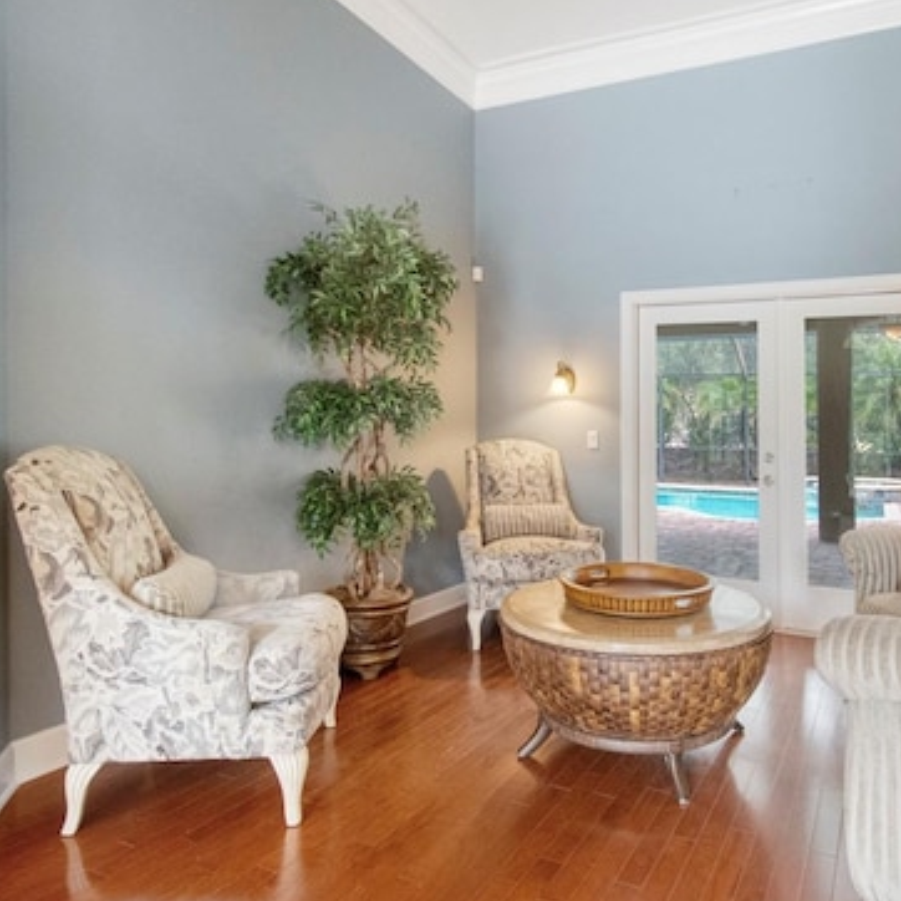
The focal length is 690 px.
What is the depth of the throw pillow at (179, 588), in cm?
231.4
